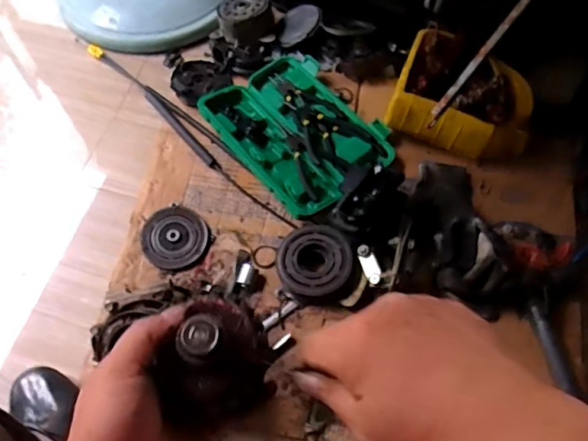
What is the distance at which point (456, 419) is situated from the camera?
213 mm

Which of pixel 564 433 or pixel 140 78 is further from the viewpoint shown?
pixel 140 78

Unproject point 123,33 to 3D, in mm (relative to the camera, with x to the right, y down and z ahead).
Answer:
(-343, -377, 1101)

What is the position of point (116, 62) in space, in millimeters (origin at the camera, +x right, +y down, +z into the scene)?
(-344, -306, 1059)

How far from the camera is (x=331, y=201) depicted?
853 mm

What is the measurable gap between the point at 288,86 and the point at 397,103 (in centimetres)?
22.0

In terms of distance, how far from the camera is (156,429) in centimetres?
29.7

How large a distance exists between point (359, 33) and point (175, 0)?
1.270ft

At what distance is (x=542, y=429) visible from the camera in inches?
8.24

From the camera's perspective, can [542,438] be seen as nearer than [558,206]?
Yes

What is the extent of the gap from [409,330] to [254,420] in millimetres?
538

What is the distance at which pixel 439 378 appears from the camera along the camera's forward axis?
22.4cm

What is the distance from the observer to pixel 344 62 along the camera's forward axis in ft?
3.33

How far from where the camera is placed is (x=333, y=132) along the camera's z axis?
930 millimetres

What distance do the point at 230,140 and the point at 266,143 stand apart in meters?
0.06

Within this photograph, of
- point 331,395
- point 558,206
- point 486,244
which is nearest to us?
point 331,395

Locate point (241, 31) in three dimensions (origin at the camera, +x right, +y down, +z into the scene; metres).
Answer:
(-0.098, -0.354, 1.027)

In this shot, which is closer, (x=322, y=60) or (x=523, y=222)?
(x=523, y=222)

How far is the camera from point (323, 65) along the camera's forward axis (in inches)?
41.06

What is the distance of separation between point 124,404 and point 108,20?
1.00 m

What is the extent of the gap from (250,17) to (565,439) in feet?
3.15

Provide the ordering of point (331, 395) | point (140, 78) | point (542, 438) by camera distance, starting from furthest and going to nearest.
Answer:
point (140, 78) > point (331, 395) > point (542, 438)

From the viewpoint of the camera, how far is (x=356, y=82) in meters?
1.01
